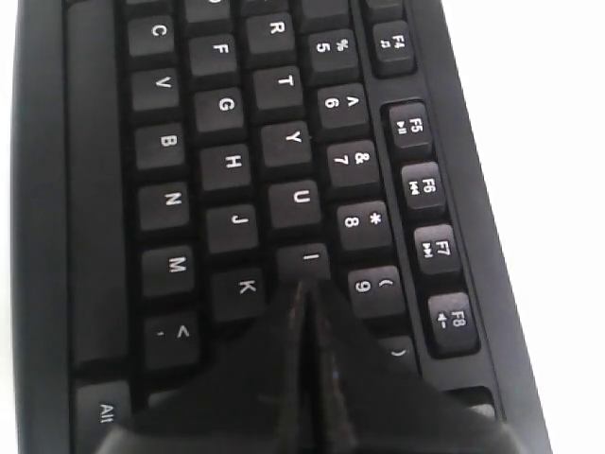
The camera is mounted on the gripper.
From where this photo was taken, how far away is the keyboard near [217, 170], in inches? 5.4 inches
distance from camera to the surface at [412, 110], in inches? 5.5 inches
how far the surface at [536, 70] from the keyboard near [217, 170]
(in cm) 11.9 centimetres
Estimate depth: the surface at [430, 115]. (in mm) 142 millimetres
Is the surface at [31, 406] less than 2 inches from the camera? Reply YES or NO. NO
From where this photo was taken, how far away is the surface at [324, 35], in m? 0.147 metres
